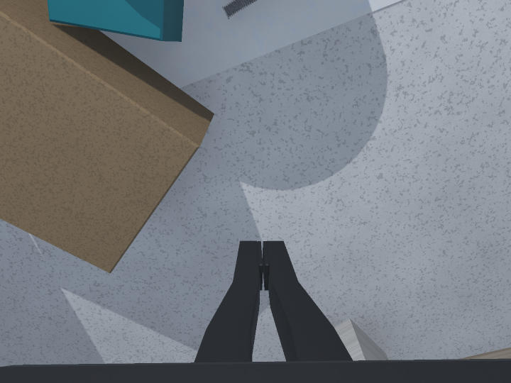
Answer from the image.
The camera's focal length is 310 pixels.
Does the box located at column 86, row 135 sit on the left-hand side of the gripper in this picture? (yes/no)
yes
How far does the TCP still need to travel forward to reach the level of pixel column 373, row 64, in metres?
0.058 metres
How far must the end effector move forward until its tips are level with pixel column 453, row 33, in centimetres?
5.7 centimetres
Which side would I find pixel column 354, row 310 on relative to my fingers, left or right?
right
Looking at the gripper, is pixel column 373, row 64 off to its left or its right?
right
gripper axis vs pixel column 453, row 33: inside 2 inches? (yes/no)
no
